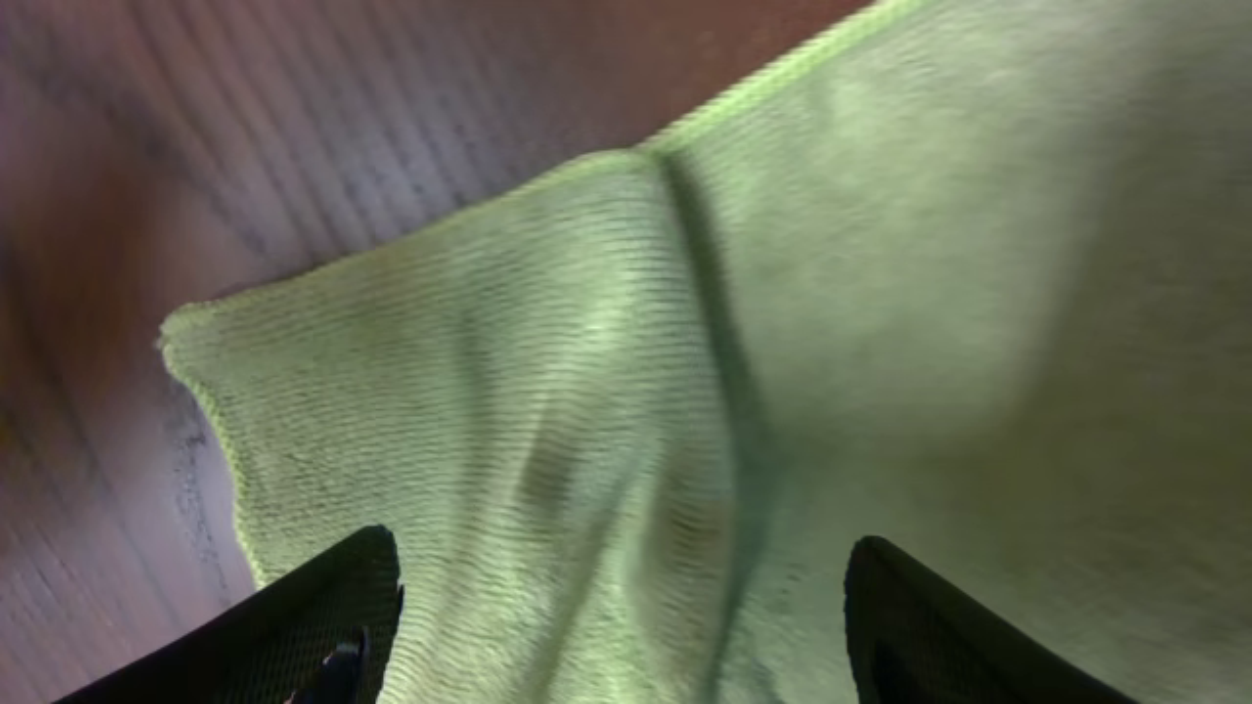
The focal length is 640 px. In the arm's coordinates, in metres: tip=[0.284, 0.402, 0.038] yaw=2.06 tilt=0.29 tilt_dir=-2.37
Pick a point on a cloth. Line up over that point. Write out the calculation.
Cloth: at (842, 319)
Going straight down, the gripper lands at: (638, 469)
Error right in the image ≈ 0.043 m
Error up in the image ≈ 0.035 m
Image right, in the arm's axes = (cos(yaw), sin(yaw)) = (cos(2.06), sin(2.06)) = (-0.470, 0.883)
Image up, in the arm's axes = (-sin(yaw), cos(yaw)) = (-0.883, -0.470)
Move = error right * image right + error up * image up = 0.043 * (-0.470, 0.883) + 0.035 * (-0.883, -0.470) = (-0.051, 0.022) m
Target = tip + move = (0.284, 0.402) + (-0.051, 0.022) = (0.233, 0.424) m
Length of the move = sqrt((-0.051)^2 + 0.022^2) = 0.056 m
Lined up before moving (within 0.02 m)? 0.056 >= 0.02, so no
